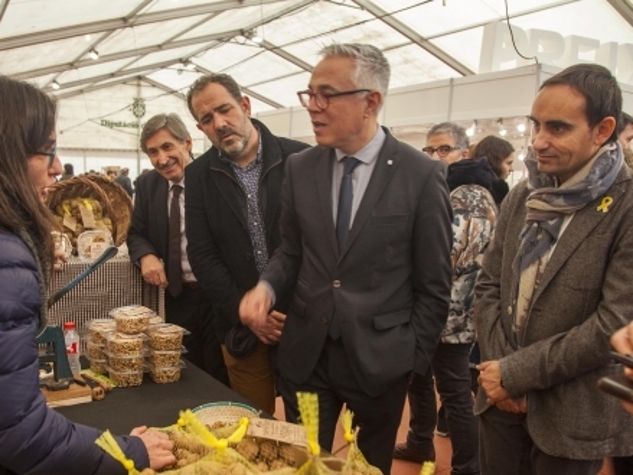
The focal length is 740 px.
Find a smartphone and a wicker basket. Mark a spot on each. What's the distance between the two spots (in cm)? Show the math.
Smartphone: at (627, 390), depth ≈ 128.1 cm
Wicker basket: at (101, 195), depth ≈ 295.2 cm
Difference in the image plane ≈ 137.2 cm
Depth difference = 295.2 - 128.1 = 167.1 cm
Distance = √(difference in the image plane² + depth difference²) = √(137.2² + 167.1²) = 216.2 cm
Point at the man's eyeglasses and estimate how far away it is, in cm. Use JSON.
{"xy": [325, 97], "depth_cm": 213.1}
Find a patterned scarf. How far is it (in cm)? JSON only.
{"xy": [554, 218], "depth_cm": 189.1}
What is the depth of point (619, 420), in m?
1.837
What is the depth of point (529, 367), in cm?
185.4
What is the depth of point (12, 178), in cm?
138.4
